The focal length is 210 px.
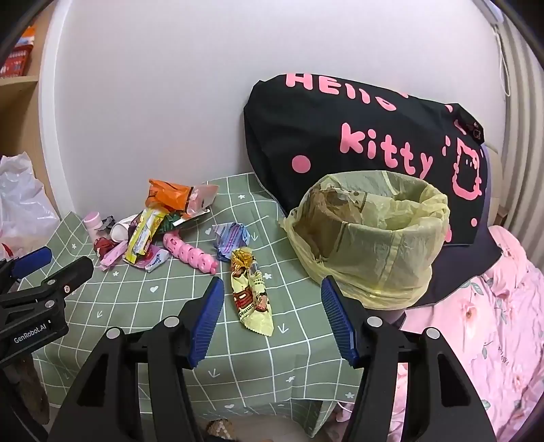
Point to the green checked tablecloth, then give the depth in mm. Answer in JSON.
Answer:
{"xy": [265, 350], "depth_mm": 220}

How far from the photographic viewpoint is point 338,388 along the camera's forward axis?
0.237m

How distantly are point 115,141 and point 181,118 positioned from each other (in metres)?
0.179

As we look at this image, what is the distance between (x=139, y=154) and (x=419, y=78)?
2.910 feet

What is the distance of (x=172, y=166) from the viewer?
0.448 m

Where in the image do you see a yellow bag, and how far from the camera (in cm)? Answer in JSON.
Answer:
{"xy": [371, 235], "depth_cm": 21.8}

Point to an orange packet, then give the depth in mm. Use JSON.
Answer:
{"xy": [170, 196], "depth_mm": 321}

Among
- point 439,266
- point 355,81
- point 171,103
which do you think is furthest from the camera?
point 439,266

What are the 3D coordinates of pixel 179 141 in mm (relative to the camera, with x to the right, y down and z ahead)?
(-211, -203, 424)

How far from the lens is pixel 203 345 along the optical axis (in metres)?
0.076

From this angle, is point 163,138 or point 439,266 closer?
point 163,138

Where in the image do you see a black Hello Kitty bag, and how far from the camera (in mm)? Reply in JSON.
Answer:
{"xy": [357, 136], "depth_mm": 373}

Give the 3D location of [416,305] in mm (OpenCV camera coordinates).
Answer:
(345, 181, 387)

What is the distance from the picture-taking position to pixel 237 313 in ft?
0.881

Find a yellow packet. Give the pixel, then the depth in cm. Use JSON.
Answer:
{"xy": [145, 235], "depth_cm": 33.5}

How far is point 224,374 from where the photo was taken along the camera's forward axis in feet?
0.667

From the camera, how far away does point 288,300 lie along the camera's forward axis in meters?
0.287

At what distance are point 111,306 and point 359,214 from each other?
0.424m

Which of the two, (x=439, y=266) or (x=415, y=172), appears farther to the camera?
(x=439, y=266)

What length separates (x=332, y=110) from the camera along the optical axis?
369 mm

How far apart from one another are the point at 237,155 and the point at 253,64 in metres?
0.226

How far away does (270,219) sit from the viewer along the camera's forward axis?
1.282 feet

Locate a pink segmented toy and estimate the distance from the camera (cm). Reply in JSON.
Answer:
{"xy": [190, 253], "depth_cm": 33.7}
